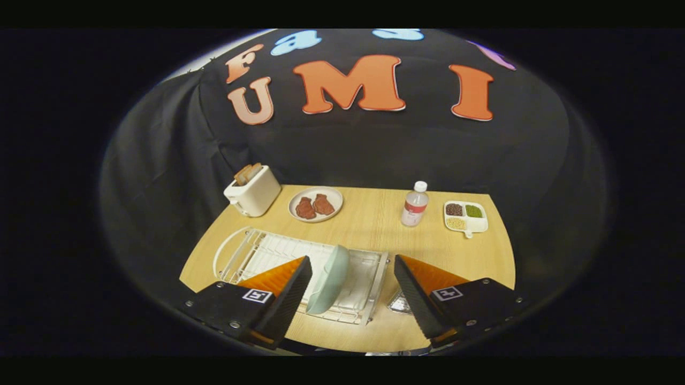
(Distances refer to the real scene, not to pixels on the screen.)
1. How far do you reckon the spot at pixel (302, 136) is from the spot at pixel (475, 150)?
66.3 centimeters
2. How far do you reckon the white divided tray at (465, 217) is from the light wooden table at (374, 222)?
30.9 centimeters
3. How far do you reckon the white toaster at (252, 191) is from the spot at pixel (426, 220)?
60.2 centimeters
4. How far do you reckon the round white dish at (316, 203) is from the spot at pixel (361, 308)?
42.7 centimeters
